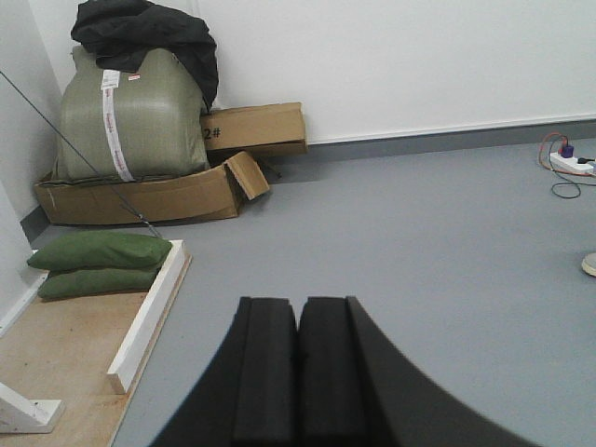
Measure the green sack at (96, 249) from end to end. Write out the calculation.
Real size ≈ 45.9 cm
Endpoints: (36, 251), (170, 248)
Size in the image = √((170 − 36)² + (251 − 248)²) = 134 px
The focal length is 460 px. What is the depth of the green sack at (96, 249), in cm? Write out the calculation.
Depth = focal length × real size / size in the image = 460 × 45.9 / 134 = 157.6 cm
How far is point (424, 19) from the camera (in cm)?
215.9
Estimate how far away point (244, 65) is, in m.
2.310
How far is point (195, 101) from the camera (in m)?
2.054
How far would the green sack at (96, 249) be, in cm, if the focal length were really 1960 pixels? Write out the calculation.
Depth = focal length × real size / size in the image = 1960 × 45.9 / 134 = 671.4 cm
